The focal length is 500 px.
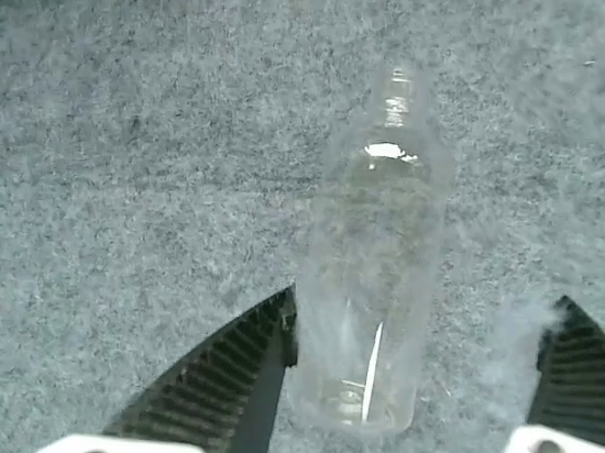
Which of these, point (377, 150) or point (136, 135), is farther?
point (136, 135)

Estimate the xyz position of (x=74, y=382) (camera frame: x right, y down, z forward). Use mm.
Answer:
(-96, 66, 213)

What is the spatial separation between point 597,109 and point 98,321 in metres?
0.20

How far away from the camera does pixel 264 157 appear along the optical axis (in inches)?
7.59

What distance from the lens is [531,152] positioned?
16.7 cm

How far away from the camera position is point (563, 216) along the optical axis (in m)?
0.17

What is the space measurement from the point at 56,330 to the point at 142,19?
0.447 ft

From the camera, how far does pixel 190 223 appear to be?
20.0 centimetres

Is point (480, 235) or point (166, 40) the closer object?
point (480, 235)

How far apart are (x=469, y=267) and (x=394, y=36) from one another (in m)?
0.09

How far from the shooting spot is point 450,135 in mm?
175

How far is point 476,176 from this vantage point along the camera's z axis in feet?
0.56

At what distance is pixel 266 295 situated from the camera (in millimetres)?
192

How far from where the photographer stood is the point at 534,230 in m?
0.17

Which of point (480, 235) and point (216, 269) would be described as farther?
point (216, 269)

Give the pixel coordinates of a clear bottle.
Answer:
(374, 284)

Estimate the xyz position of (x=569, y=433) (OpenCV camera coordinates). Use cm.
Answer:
(4.2, 3.2, 7.7)
